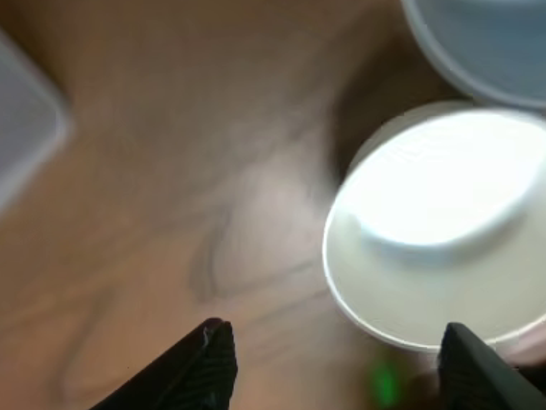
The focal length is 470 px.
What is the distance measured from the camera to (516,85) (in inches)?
6.37

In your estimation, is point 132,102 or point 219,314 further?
point 219,314

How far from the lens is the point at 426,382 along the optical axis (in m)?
0.29

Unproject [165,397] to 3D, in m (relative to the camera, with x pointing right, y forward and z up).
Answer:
(-0.014, 0.065, -0.026)

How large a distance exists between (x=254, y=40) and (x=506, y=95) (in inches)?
4.10

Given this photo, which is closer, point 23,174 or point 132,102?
point 132,102

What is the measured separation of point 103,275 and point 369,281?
14.5cm

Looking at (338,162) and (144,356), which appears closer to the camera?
(338,162)

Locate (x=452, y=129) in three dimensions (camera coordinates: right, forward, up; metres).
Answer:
(0.083, 0.206, 0.035)

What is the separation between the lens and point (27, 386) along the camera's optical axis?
1.051ft

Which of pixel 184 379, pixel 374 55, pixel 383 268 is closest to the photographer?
pixel 184 379

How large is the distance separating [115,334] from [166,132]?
13.7 centimetres

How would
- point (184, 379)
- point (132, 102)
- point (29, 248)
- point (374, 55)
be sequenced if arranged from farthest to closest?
point (29, 248)
point (132, 102)
point (374, 55)
point (184, 379)

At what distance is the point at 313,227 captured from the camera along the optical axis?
241mm

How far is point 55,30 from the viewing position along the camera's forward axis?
0.666 feet

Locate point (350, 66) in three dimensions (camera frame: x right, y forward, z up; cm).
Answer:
(3.4, 19.8, 6.0)

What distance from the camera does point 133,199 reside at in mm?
242

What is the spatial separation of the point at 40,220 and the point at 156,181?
66 mm

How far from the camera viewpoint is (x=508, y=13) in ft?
0.58

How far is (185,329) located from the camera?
0.933 ft

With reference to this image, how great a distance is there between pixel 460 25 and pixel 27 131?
7.81 inches

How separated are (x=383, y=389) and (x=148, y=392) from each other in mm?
267

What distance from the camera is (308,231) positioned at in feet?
0.80
